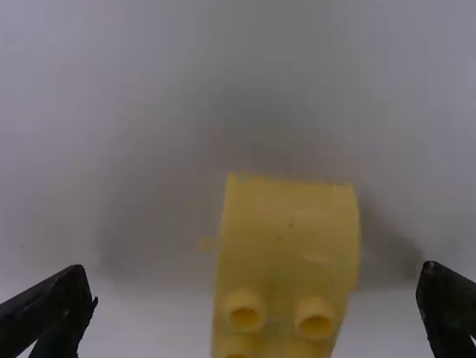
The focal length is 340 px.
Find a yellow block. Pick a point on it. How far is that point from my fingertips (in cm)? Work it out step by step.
Where the fingertips would meet: at (254, 282), depth ≈ 9.5 cm
Yellow block: at (289, 253), depth ≈ 7.5 cm
Ahead = object depth - fingertip depth = 7.5 - 9.5 = -2.0 cm
Right of the fingertips ≈ 0.8 cm
Down from the fingertips ≈ -1.4 cm
Straight-line distance = sqrt(ahead^2 + right^2 + down^2) = sqrt((-2.0)^2 + 0.8^2 + (-1.4)^2) = 2.6 cm
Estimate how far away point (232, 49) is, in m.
0.072
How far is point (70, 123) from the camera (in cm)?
8.1
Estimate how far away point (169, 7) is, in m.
0.069
